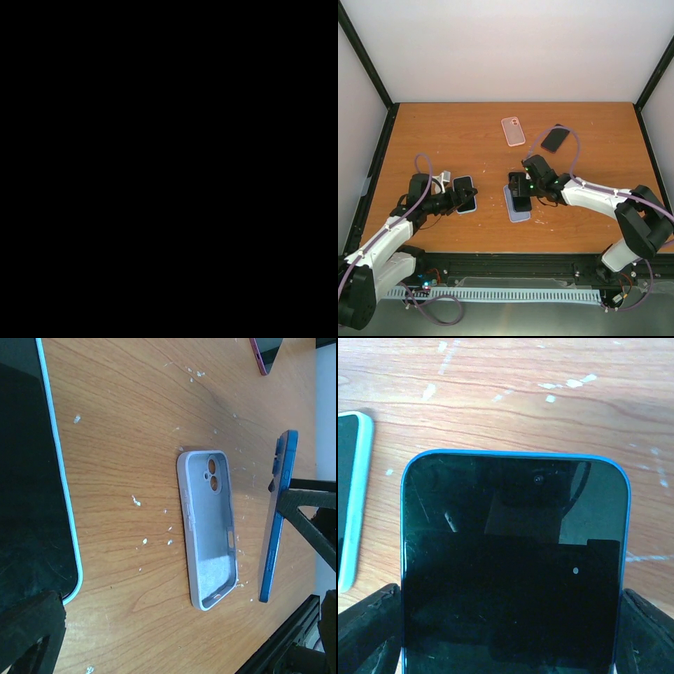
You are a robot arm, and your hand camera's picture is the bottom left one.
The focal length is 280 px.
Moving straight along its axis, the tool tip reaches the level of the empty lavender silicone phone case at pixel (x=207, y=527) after 17.1 cm.
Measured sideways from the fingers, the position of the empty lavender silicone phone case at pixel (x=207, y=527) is 1.7 cm right.
